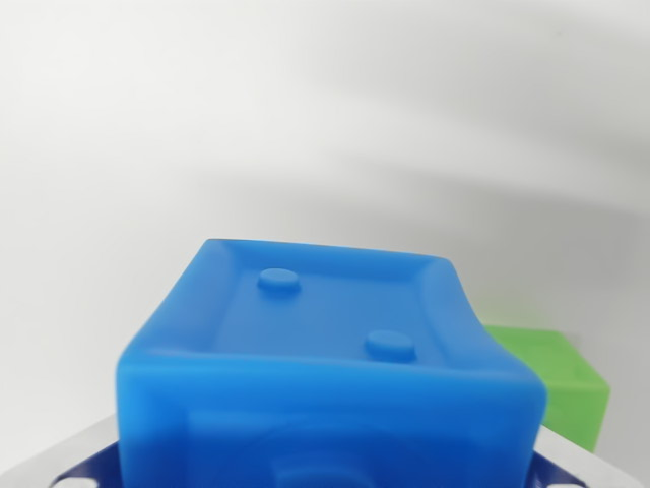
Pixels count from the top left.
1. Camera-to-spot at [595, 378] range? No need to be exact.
I'd say 22 cm.
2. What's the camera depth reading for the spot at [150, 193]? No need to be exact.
24 cm from the camera.
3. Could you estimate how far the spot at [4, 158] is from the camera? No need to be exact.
24 cm from the camera.
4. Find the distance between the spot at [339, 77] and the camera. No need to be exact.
Its depth is about 23 cm.
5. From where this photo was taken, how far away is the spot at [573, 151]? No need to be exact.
The camera is 24 cm from the spot at [573, 151].
